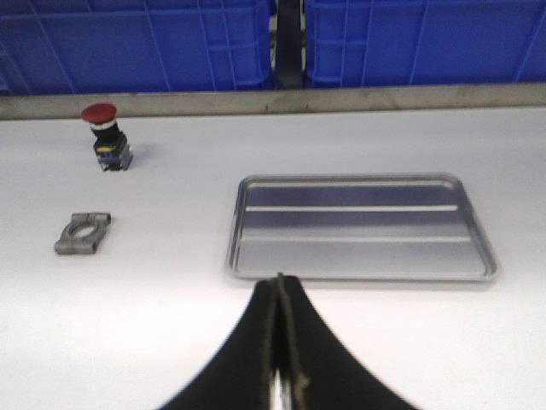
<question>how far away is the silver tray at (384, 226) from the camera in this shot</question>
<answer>39.9 centimeters</answer>
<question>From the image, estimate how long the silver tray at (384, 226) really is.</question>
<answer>23.0 centimeters</answer>
